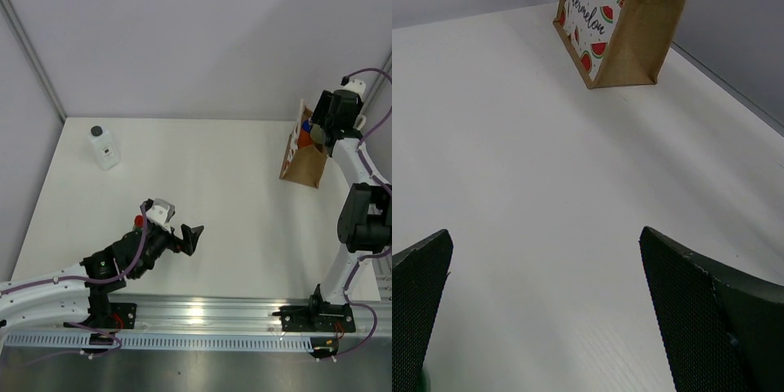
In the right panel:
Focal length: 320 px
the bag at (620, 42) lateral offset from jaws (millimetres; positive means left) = -113
